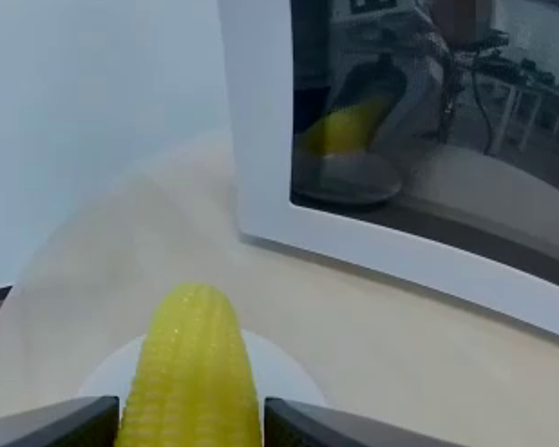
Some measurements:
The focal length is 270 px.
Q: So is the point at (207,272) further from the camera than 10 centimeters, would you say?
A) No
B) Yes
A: B
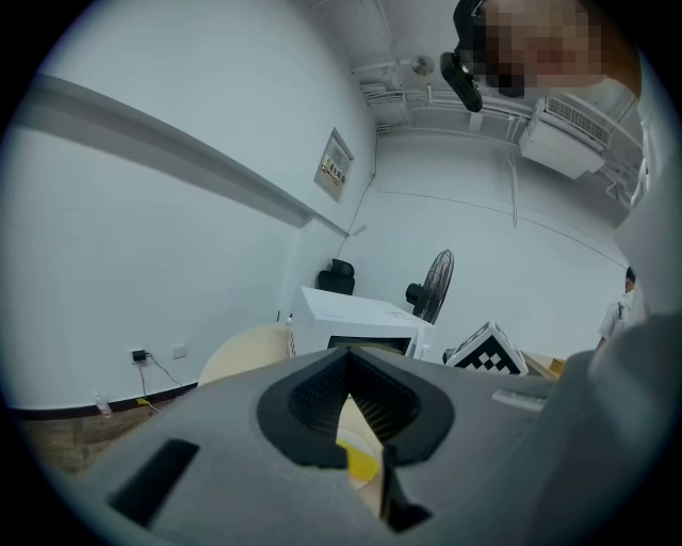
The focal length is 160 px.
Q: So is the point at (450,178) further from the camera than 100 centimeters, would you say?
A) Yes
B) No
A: A
